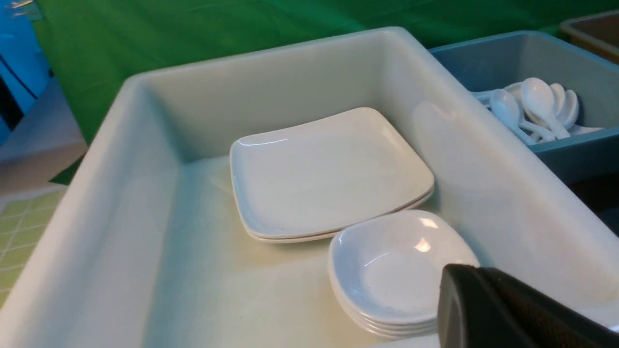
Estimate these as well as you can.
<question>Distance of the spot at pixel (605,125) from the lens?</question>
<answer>The depth is 57.8 centimetres.</answer>
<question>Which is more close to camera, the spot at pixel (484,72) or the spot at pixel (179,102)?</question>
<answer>The spot at pixel (179,102), by the look of it.</answer>
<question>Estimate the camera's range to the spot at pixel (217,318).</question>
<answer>Maybe 43.0 centimetres.</answer>
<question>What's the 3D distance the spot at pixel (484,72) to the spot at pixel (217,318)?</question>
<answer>The distance is about 55.6 centimetres.</answer>
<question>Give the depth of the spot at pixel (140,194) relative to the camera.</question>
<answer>It's about 49.1 centimetres away.</answer>
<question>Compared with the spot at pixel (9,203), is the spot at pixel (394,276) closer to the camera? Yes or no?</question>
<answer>yes</answer>
